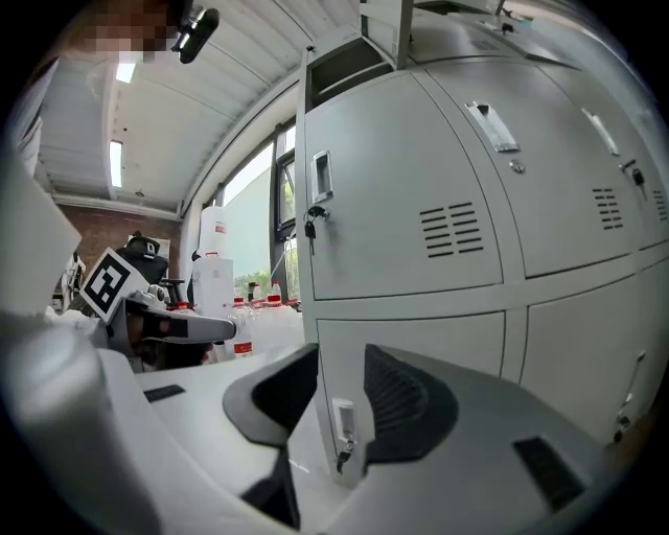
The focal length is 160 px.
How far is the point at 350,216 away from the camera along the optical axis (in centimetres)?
22.7

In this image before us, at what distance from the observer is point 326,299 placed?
0.798ft

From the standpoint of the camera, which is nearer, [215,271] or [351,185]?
[351,185]

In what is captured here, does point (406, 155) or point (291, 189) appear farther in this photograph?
point (291, 189)

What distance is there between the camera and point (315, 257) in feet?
0.838

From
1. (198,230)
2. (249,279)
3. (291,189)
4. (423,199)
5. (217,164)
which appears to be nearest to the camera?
(423,199)

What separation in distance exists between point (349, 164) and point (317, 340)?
294 millimetres

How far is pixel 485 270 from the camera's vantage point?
14.1 centimetres

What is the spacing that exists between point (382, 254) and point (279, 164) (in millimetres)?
1792

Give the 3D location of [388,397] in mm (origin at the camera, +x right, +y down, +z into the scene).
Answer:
(28, 72, 71)

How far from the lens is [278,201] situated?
1.400 m

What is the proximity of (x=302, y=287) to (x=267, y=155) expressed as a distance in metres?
2.274

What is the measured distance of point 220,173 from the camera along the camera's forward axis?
211.8 centimetres

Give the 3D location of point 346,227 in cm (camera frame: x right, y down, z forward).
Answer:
(1.2, -6.2, 23.0)

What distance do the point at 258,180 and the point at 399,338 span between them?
2.251m

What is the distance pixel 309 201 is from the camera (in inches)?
10.55

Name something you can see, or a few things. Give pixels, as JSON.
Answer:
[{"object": "latch", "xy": [344, 421]}]

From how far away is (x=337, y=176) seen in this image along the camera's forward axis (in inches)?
9.56
